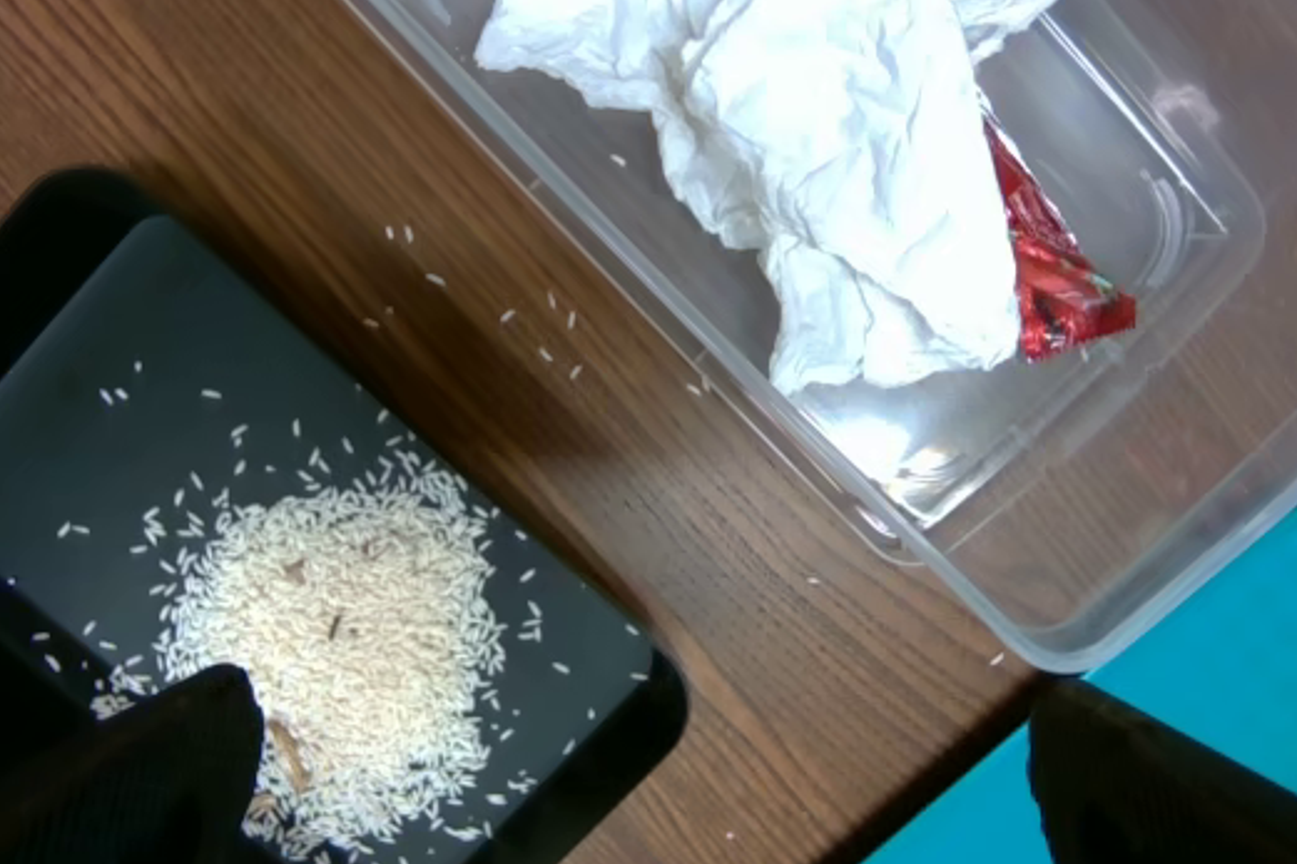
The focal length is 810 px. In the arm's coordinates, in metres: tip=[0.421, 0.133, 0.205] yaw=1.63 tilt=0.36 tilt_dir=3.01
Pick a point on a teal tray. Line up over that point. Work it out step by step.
Teal tray: pixel (1285, 668)
Going straight down, the gripper lands at: (608, 456)
Offset right in the image ~ 0.275 m
Offset up in the image ~ -0.086 m
Image right, in the arm's axes = (cos(yaw), sin(yaw)) = (cos(1.63), sin(1.63)) = (-0.059, 0.998)
Image up, in the arm's axes = (-sin(yaw), cos(yaw)) = (-0.998, -0.059)
Move = offset right * image right + offset up * image up = 0.275 * (-0.059, 0.998) + (-0.086) * (-0.998, -0.059) = (0.070, 0.280) m
Goal = tip + move = (0.421, 0.133) + (0.070, 0.280) = (0.491, 0.413) m
Distance to move = sqrt(0.070**2 + 0.280**2) = 0.289 m
Lined up before moving (within 0.02 m)? 0.289 >= 0.02, so no
